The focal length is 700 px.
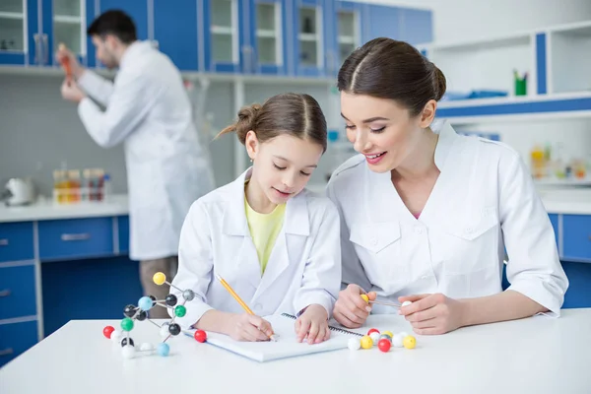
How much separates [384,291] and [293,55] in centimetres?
278

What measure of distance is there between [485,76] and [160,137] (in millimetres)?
3327

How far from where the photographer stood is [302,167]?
5.04 feet

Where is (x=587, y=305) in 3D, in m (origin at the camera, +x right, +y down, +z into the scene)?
(1.24, 0.46, 2.97)

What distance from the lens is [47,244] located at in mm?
3146

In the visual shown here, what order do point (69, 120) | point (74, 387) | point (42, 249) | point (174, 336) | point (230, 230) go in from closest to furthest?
point (74, 387), point (174, 336), point (230, 230), point (42, 249), point (69, 120)

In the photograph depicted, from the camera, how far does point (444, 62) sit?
14.1ft

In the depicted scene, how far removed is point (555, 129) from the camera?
19.9ft

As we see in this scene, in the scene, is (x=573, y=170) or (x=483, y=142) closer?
(x=483, y=142)

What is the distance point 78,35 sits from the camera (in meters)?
3.48

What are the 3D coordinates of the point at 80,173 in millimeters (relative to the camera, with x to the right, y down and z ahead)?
(-1123, -121, 3662)

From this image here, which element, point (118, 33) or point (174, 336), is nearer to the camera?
point (174, 336)

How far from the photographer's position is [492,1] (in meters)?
5.66

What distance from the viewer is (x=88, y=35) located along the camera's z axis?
347 cm

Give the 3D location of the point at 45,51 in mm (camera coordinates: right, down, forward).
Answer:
(-1196, -696, 3361)

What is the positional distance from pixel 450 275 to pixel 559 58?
88.1 inches

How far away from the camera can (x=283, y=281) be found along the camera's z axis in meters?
1.60

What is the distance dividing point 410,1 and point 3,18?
293 centimetres

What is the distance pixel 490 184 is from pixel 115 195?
271 centimetres

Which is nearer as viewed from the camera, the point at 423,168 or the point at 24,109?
the point at 423,168

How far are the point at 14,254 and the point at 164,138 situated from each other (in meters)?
0.83

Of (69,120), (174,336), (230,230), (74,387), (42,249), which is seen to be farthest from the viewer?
(69,120)

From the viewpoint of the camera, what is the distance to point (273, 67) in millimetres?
4102
